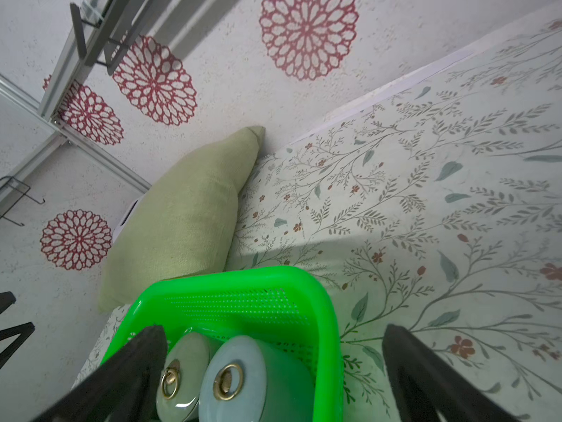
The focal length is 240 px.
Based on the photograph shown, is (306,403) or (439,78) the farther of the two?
(439,78)

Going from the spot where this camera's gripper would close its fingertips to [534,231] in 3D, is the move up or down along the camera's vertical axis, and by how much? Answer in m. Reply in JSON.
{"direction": "up", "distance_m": 0.032}

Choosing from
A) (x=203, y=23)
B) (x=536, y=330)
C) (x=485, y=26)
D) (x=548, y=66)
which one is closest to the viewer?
(x=536, y=330)

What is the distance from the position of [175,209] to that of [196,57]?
310 mm

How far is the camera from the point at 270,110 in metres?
0.555

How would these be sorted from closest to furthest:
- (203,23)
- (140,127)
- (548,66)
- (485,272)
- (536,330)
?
(536,330) < (485,272) < (548,66) < (203,23) < (140,127)

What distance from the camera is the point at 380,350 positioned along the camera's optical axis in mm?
238

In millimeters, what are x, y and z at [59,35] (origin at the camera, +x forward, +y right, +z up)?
(513, -507, 372)

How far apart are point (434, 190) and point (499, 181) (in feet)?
0.191

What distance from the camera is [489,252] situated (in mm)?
229

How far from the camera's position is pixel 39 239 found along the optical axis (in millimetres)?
630

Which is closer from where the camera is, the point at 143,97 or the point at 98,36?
the point at 98,36

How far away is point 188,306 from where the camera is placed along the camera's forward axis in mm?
367

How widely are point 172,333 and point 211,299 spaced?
16.6cm

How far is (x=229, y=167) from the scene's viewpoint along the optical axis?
1.618 ft

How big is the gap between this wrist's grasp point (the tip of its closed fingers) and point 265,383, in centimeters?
12.9

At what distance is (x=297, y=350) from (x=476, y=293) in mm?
191

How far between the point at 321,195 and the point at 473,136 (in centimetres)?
21.1

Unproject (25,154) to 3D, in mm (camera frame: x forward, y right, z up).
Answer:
(631, -714, 148)

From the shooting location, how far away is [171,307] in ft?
1.306

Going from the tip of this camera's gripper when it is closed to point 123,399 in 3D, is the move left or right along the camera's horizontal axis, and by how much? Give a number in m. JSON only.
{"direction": "left", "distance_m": 0.049}

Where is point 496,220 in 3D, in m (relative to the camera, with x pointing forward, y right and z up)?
(0.240, 0.213, -0.008)

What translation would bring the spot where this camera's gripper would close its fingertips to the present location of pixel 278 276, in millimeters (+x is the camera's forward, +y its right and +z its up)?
(142, -1, -12)

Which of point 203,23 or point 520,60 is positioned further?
point 203,23

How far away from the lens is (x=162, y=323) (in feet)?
1.342

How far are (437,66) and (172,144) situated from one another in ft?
2.153

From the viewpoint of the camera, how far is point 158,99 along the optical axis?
0.586m
